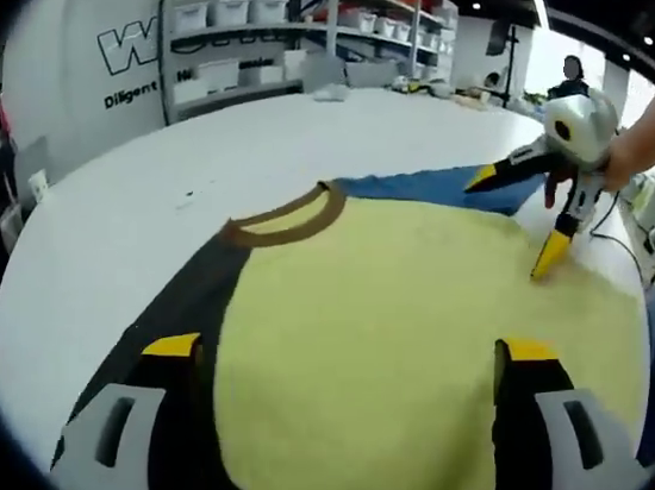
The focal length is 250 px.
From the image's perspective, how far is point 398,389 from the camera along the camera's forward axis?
0.125 metres

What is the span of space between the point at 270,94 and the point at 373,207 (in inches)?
101.59

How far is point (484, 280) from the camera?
0.183 meters

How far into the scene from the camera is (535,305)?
15.8 cm

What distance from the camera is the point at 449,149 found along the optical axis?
0.424 meters

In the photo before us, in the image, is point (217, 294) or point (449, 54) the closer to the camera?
point (217, 294)

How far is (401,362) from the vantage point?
0.453ft

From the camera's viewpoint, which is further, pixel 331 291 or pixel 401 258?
pixel 401 258

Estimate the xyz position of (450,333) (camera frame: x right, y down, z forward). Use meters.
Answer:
(0.082, 0.062, 0.150)

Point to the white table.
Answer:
(95, 231)

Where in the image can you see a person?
[572, 70]

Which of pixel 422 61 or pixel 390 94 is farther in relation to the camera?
pixel 422 61

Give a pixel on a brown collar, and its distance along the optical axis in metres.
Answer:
(280,221), 0.243 metres

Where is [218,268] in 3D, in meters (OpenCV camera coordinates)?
(-0.091, 0.020, 0.196)

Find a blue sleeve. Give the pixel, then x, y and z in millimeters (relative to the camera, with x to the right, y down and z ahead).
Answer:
[423, 188], at (119, -70, 295)

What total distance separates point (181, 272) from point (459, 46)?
5546 mm

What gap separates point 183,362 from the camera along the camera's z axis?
0.080 metres

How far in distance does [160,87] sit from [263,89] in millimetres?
1025

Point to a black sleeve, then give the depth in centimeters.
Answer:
[155, 320], 15.5 centimeters

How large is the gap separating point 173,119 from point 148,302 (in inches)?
74.59

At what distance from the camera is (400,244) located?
0.217 metres

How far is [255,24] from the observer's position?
4.381 ft
